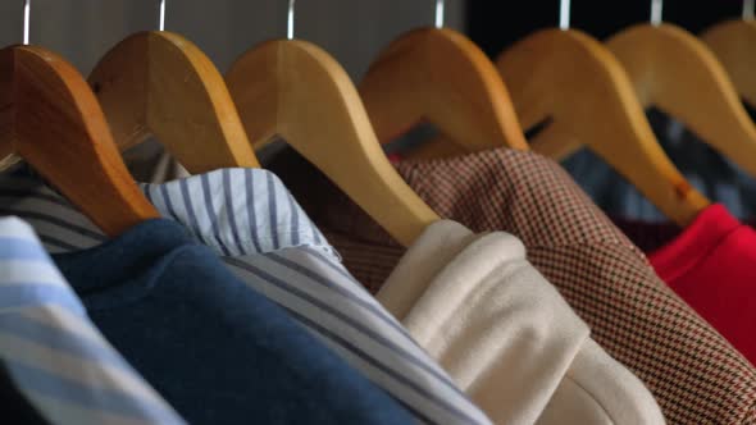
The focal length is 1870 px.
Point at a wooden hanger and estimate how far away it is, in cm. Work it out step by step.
Position in the image: (592, 114)
Edge pixels: (518, 42), (697, 211)
Apparent size = sqrt((697 - 518)^2 + (211 - 42)^2) = 246 px
True size ≈ 14.5 cm
Distance from the camera = focal length * true size / apparent size = 1870 * 14.5 / 246 = 110.2 cm
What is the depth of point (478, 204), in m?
1.038
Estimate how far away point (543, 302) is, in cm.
89.7
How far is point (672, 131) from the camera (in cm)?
138.5
